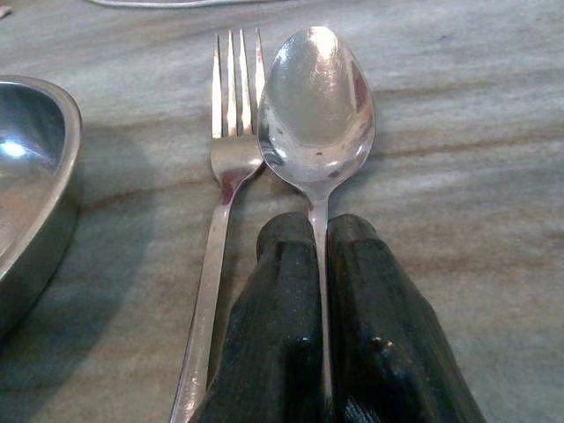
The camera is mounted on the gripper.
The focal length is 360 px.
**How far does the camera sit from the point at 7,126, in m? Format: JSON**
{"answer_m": 0.141}

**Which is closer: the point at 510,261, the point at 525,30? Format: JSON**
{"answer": "point at 510,261"}

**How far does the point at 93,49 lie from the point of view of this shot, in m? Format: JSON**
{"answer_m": 0.219}

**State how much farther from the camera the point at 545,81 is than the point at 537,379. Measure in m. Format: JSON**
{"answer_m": 0.058}

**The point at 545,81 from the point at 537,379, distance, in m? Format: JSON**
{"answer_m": 0.110}

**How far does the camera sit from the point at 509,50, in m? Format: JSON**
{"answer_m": 0.147}

